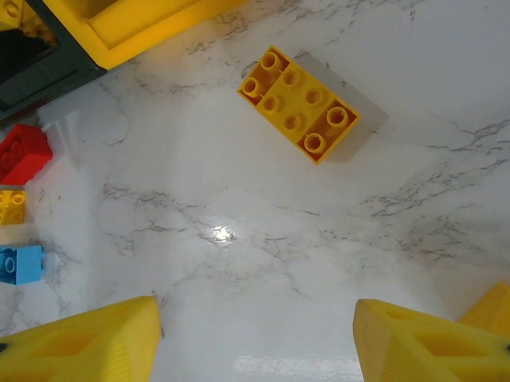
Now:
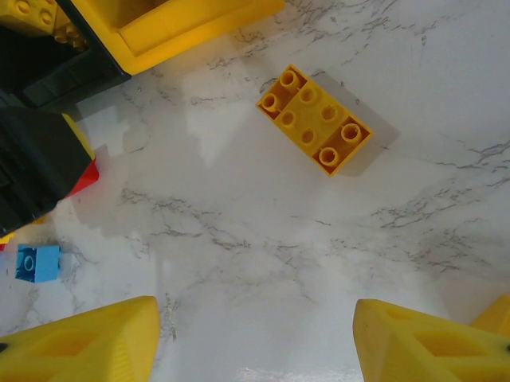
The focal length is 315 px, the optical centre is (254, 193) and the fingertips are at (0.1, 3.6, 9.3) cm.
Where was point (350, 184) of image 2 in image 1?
[338, 171]
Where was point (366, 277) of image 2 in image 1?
[357, 268]
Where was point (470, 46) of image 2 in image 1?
[462, 19]
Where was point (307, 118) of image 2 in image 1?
[290, 102]
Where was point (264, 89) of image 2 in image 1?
[246, 73]
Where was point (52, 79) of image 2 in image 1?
[22, 77]
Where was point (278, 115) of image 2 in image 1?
[260, 101]
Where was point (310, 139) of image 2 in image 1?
[294, 125]
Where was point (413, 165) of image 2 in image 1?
[403, 149]
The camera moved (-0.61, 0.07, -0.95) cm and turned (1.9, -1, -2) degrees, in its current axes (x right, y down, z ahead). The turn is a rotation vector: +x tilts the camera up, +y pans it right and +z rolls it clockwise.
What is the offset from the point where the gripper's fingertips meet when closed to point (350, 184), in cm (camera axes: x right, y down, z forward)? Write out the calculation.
Match in image 1: (338, 171)
Lens distortion: small
Without the rotation = (338, 171) rotated by (-1.9, 1, 2) degrees = (344, 184)
Shift in x = 344 - 350 = -6 px, too small to triangulate
Estimated depth ~ 17.9 cm
Right of the camera = (x - centre x) * depth / focal length = (350 - 254) * 17.9 / 315 = 5.5 cm
Down from the camera = (y - centre y) * depth / focal length = (184 - 193) * 17.9 / 315 = -0.5 cm
From the fingertips = (right, down, depth) - fingertips = (5.5, -0.5, 17.9) - (0.1, 3.6, 9.3) = (5.4, -4.1, 8.6) cm
Between the fingers? no
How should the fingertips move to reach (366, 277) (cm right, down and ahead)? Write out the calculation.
Match in image 1: (357, 268)
Lens distortion: small
Without the rotation = (357, 268) rotated by (-1.9, 1, 2) degrees = (361, 283)
Shift in y = 283 - 277 = 6 px, too small to triangulate
Estimated depth ~ 17.2 cm
Right of the camera = (x - centre x) * depth / focal length = (366 - 254) * 17.2 / 315 = 6.1 cm
Down from the camera = (y - centre y) * depth / focal length = (277 - 193) * 17.2 / 315 = 4.6 cm
From the fingertips = (right, down, depth) - fingertips = (6.1, 4.6, 17.2) - (0.1, 3.6, 9.3) = (6.0, 1.0, 7.9) cm
Between the fingers? no
